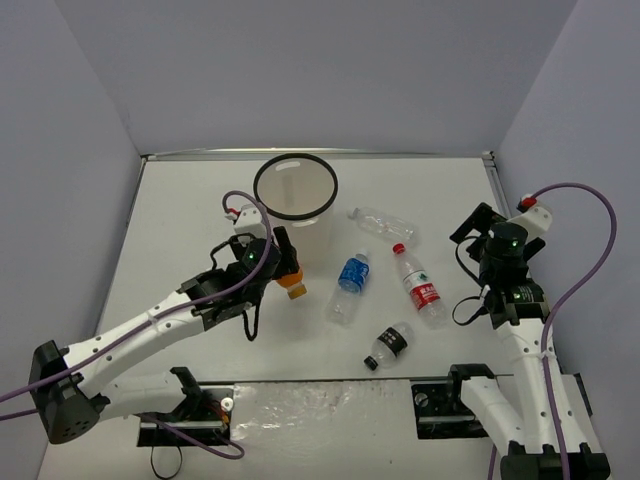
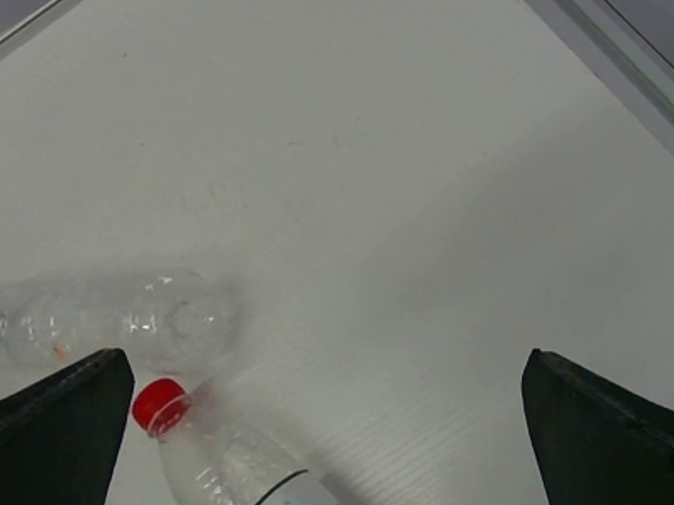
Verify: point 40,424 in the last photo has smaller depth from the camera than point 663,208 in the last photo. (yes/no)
yes

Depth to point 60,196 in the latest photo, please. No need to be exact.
Depth: 490 millimetres.

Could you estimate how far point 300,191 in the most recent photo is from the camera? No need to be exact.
436 millimetres, roughly.

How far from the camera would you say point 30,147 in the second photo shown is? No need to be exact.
I'd say 515 millimetres.

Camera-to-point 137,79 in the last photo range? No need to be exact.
Approximately 507 millimetres.

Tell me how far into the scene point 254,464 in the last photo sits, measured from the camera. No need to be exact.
That's 335 millimetres.

